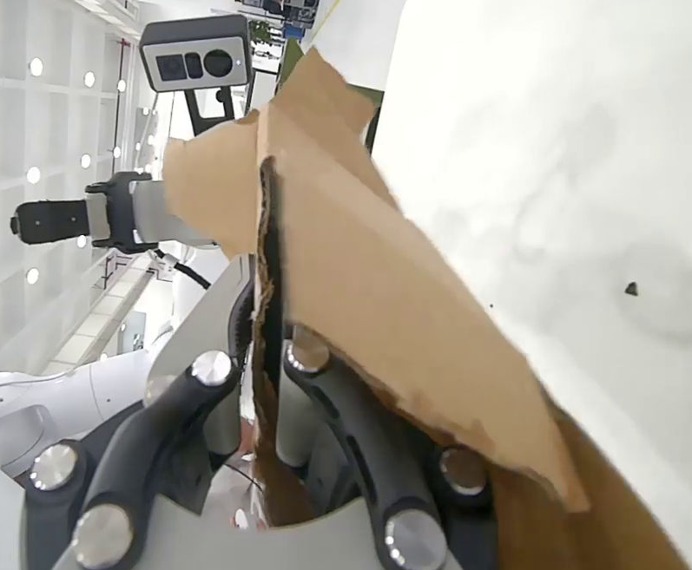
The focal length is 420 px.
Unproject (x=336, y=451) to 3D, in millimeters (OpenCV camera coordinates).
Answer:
(-2, 31, 80)

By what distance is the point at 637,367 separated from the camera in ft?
0.76

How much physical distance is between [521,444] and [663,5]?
27.2 centimetres

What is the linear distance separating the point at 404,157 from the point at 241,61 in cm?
35.1

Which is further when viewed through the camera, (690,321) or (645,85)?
(645,85)

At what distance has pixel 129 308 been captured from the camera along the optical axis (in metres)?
5.86

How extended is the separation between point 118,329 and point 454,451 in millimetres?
6497

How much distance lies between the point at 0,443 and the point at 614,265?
2.214ft

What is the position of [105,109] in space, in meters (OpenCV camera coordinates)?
(-3.615, -2.653, 5.516)

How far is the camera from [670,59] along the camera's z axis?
0.22m

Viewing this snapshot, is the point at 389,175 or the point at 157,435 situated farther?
the point at 389,175

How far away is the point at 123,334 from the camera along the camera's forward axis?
18.920ft

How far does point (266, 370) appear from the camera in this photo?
0.10 m

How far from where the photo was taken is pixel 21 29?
3733 millimetres

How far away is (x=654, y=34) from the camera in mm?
227

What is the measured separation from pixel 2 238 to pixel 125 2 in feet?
10.81

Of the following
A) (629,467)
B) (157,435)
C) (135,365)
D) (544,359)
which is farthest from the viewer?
(135,365)

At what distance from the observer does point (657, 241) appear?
0.735 ft

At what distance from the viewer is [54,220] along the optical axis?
18.1 centimetres

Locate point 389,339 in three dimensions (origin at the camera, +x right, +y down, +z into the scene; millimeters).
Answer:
(8, 10, 78)

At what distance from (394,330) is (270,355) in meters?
0.04

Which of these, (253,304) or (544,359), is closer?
(253,304)

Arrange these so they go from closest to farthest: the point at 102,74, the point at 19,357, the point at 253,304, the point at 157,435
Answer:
1. the point at 157,435
2. the point at 253,304
3. the point at 19,357
4. the point at 102,74
